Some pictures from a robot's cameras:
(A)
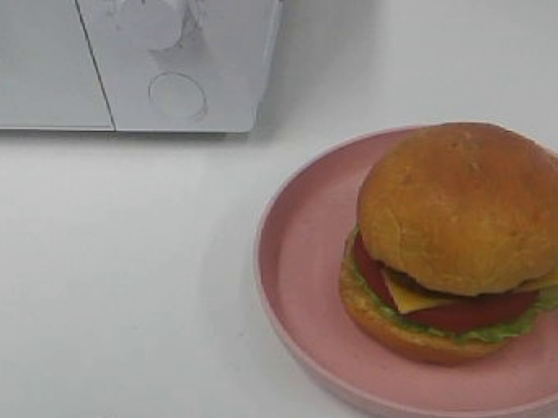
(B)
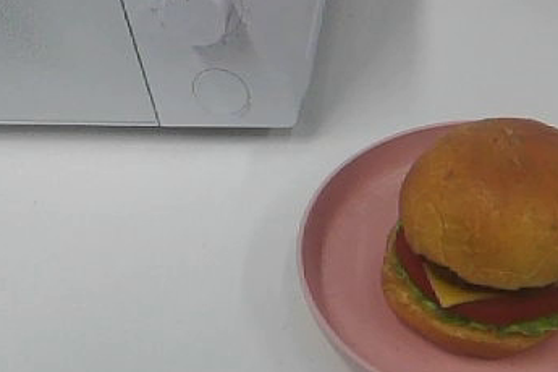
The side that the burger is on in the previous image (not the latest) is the right.
